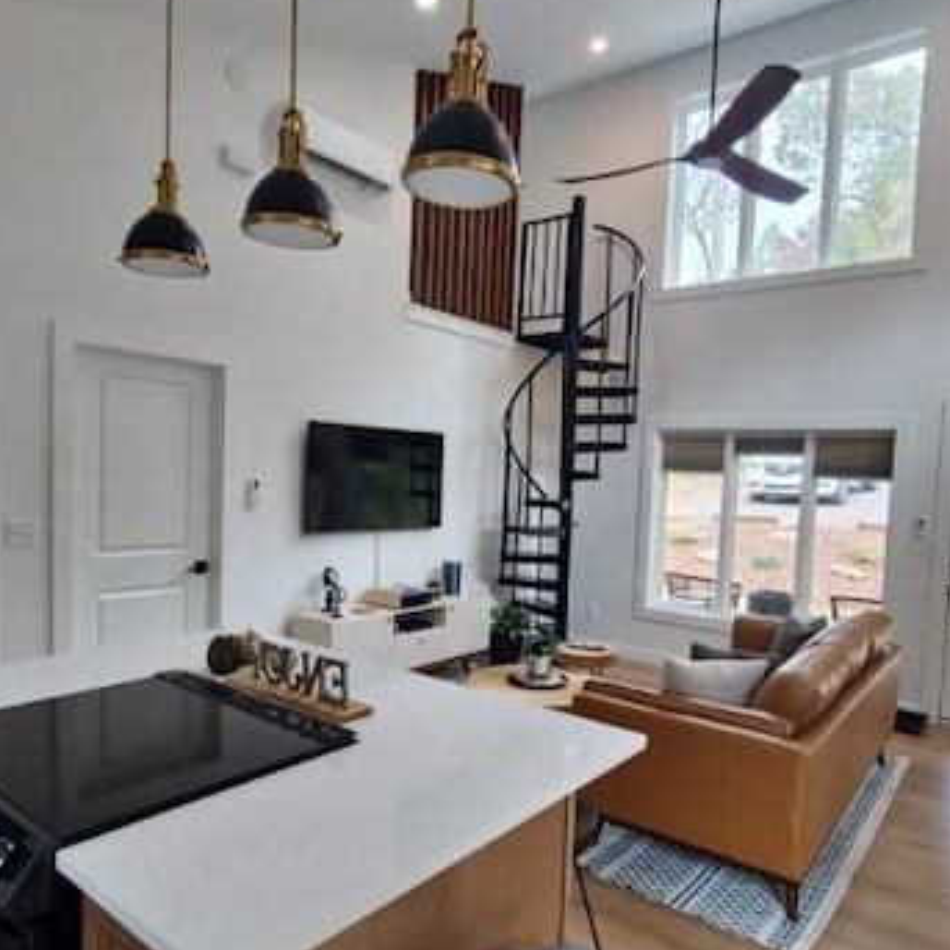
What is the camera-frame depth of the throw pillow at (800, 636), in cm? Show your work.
Edges: (772, 657), (822, 615)
True size parallel to the image plane ≈ 33.7 cm
Size in the image = √((822 − 772)² + (657 − 615)²) = 65 px
Focal length ≈ 750 px
Distance from the camera = focal length × true size / size in the image = 750 × 33.7 / 65 = 388.8 cm
